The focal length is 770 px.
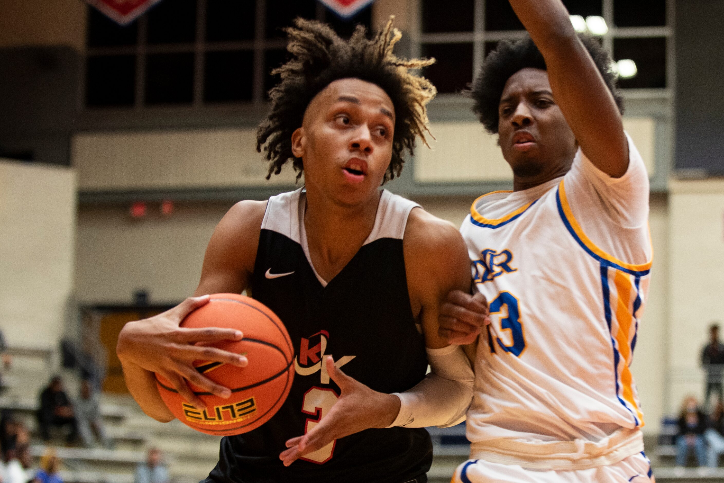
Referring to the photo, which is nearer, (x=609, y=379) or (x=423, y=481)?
(x=609, y=379)

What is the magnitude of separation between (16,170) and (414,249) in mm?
12700

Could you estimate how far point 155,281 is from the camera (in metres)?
14.8

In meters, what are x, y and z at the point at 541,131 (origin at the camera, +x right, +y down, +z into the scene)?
(0.65, -0.40, 2.80)

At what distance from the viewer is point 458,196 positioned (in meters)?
14.0

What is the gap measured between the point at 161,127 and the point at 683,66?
962cm

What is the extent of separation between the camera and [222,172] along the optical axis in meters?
14.6

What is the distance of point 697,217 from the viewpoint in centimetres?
1292

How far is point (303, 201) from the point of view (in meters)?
3.12

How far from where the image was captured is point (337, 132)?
2801 millimetres

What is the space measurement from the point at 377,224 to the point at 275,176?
10968 millimetres

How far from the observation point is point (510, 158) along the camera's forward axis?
2885mm

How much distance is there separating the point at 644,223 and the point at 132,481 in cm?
983

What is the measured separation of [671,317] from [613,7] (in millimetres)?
5631

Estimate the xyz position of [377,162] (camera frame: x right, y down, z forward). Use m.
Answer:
(0.05, -0.29, 2.78)

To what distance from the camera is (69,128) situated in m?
15.1

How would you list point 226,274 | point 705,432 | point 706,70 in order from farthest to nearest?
point 706,70 > point 705,432 > point 226,274

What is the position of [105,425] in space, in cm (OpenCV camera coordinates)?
(-421, 303, 1266)

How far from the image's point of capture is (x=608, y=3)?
547 inches

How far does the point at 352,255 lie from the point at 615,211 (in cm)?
96

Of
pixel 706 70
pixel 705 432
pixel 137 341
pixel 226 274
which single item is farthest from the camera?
pixel 706 70

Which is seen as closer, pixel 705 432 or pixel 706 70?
pixel 705 432
